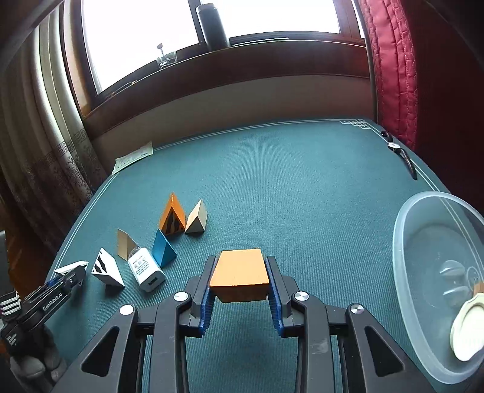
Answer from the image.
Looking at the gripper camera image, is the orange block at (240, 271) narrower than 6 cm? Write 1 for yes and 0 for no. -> 1
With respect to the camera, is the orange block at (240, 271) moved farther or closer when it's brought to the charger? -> farther
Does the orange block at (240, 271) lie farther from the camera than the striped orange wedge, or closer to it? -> closer
